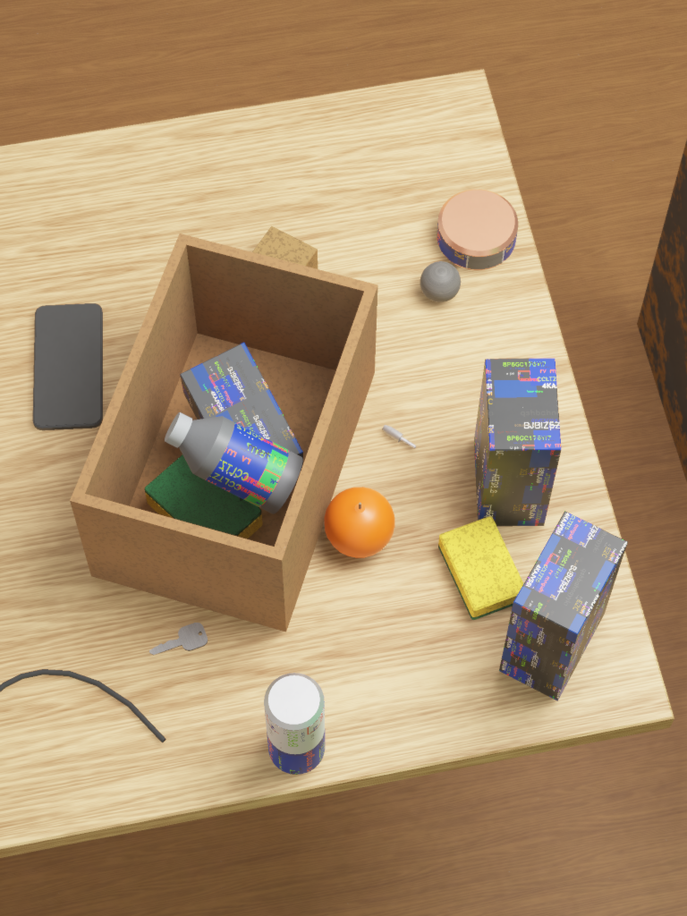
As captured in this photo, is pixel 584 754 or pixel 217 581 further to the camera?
pixel 584 754

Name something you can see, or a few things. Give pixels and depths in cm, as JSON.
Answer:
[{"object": "sponge", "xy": [200, 502], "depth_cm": 187.8}, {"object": "plug", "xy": [396, 436], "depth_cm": 194.2}]

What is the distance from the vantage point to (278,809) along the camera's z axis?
8.061ft

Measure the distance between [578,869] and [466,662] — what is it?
2.260ft

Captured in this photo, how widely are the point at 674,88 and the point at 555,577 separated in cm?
148.8

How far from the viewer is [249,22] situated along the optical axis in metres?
3.036

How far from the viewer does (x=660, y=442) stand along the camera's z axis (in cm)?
269.9

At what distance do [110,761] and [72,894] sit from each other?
676mm

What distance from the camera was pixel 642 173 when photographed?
2.908 m

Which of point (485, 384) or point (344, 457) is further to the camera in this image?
point (344, 457)

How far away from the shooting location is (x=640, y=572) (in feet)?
8.559

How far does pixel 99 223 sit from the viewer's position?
2.068m

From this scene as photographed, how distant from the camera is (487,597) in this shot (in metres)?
1.843

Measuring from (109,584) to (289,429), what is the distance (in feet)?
0.781

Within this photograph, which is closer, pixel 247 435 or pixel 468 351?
pixel 247 435

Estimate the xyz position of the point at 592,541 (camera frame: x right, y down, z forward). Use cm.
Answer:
(22.2, 7.4, 171.2)

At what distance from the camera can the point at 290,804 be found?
2.460 metres

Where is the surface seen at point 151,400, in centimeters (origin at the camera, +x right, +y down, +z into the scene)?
(-18.8, -5.6, 188.5)
